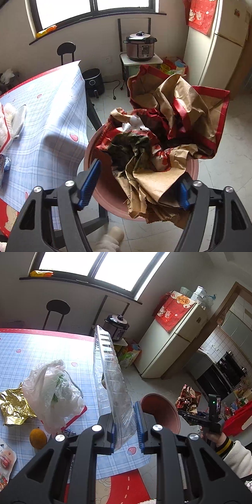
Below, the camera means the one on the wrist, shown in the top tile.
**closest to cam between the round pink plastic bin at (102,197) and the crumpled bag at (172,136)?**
the crumpled bag

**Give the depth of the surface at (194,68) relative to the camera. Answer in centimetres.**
roughly 107 cm

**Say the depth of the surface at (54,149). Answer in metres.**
roughly 0.23 m

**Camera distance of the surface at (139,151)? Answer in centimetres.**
roughly 10 cm

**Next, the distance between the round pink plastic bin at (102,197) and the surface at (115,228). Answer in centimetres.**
roughly 74 cm

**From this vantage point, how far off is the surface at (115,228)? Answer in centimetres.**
roughly 64 cm

